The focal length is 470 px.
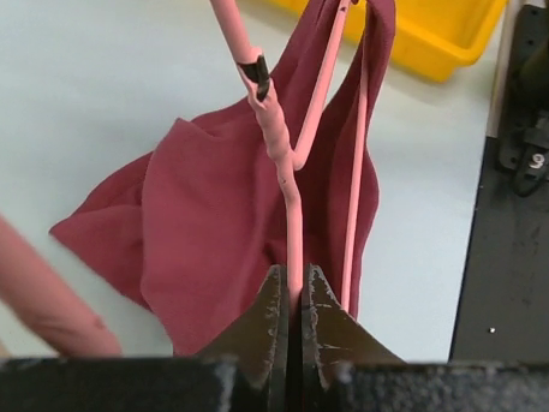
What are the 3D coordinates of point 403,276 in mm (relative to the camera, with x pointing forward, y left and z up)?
(408, -114, -63)

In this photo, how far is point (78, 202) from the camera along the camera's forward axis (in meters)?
0.421

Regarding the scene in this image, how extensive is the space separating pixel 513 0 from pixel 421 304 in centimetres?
35.9

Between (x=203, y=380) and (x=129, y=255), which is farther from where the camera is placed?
(x=129, y=255)

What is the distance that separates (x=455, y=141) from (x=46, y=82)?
39.6cm

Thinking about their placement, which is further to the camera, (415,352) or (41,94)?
(41,94)

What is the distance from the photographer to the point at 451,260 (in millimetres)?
414

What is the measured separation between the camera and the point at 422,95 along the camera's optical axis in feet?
1.531

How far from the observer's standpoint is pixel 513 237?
421 millimetres

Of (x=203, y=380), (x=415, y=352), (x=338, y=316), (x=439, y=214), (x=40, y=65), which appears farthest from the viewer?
(x=40, y=65)

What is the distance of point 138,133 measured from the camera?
443 mm

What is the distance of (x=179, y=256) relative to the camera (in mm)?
361

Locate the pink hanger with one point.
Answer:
(288,189)

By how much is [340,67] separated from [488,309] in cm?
27.0

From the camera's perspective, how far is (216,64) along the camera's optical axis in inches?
18.49

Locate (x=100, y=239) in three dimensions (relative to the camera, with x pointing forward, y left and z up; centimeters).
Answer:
(39.8, 14.4, -2.8)

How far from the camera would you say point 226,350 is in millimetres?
83

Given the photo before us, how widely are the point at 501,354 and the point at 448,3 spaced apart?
36.6 centimetres
